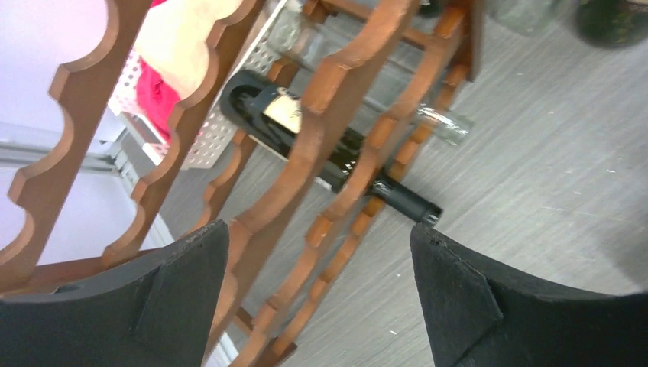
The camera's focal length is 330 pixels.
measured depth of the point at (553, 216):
13 in
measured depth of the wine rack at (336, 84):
6 in
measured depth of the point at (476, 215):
14 in
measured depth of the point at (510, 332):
3 in
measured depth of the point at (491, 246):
14 in
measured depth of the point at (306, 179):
7 in
